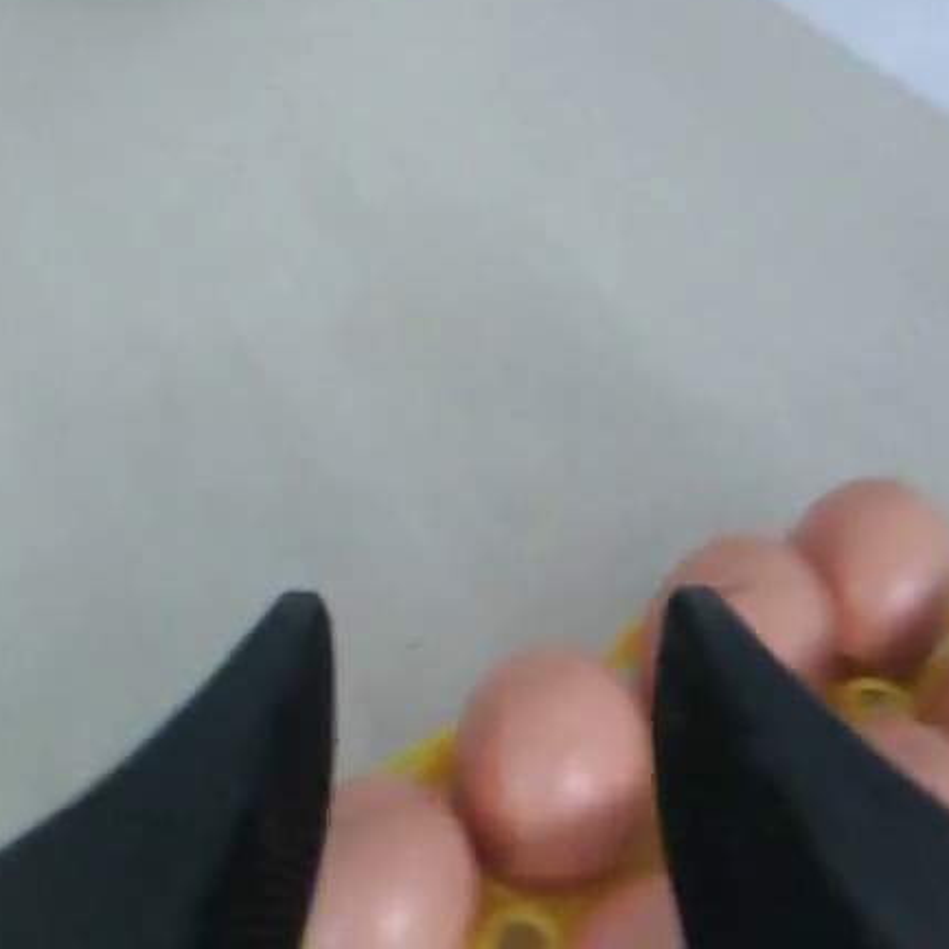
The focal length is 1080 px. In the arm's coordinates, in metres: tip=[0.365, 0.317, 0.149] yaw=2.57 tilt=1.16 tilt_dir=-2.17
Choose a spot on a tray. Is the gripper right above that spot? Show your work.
Tray: at (426, 759)
Going straight down, the gripper lands: below the image
Error right in the image ≈ -0.007 m
Error up in the image ≈ 0.048 m
Image right, in the arm's axes = (cos(yaw), sin(yaw)) = (cos(2.57), sin(2.57)) = (-0.841, 0.541)
Image up, in the arm's axes = (-sin(yaw), cos(yaw)) = (-0.541, -0.841)
Move = error right × image right + error up × image up = -0.007 × (-0.841, 0.541) + 0.048 × (-0.541, -0.841) = (-0.020, -0.044) m
Goal = tip + move = (0.365, 0.317) + (-0.020, -0.044) = (0.345, 0.273) m
Distance to move = √((-0.020)² + (-0.044)²) = 0.048 m
Lined up (within 0.02 m)? 0.048 ≥ 0.02, so no
